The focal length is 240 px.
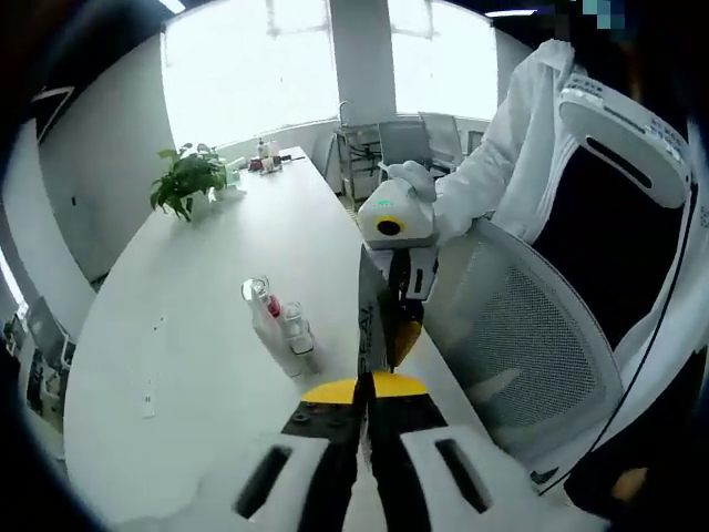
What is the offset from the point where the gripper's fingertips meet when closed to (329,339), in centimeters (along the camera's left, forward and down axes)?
(5.0, 27.0, 7.8)

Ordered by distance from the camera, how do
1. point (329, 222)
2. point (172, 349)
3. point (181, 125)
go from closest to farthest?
point (172, 349), point (329, 222), point (181, 125)

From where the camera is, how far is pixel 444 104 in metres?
2.328

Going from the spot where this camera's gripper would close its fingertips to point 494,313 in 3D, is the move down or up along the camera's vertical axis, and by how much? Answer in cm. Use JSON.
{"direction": "down", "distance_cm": 2.4}

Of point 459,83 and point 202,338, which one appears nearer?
point 202,338

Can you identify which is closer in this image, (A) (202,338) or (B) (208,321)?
(A) (202,338)

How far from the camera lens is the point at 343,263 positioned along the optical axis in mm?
548

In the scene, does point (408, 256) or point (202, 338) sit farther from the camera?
point (202, 338)

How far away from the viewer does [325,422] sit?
0.065 metres

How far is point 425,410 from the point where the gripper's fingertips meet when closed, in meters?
0.062

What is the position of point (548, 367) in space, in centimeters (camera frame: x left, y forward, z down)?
(-26.1, 22.2, 14.0)

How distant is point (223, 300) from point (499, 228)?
1.872ft

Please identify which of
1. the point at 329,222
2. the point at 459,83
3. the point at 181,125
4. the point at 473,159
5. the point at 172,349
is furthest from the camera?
the point at 459,83

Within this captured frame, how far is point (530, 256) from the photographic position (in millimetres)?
264

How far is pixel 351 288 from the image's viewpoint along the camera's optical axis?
0.485 m

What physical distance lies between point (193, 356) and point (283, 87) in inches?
93.50

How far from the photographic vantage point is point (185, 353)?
1.194 feet

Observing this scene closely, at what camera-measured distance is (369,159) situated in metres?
2.191

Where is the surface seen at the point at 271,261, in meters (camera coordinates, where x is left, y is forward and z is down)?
(0.225, 0.572, -0.014)

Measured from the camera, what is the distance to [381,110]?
83.88 inches

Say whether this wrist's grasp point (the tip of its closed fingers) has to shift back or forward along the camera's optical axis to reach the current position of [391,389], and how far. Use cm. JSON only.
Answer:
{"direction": "back", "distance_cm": 3.9}

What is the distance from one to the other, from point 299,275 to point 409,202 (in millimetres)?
377

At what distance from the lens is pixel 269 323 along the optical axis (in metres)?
0.246

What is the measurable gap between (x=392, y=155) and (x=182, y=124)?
2071 millimetres

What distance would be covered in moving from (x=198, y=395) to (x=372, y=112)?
2.640 m

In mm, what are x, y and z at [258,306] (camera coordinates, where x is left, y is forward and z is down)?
(109, 235, 43)

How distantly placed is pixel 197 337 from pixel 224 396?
162 mm
